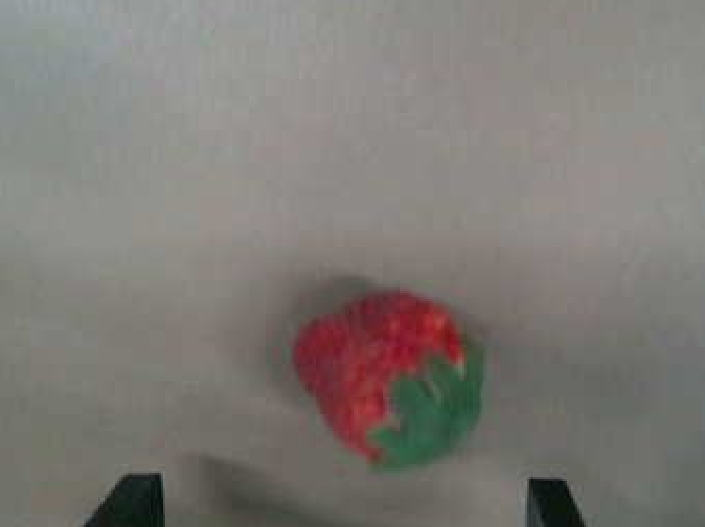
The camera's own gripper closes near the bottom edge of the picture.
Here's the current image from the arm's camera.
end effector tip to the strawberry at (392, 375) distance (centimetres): 4
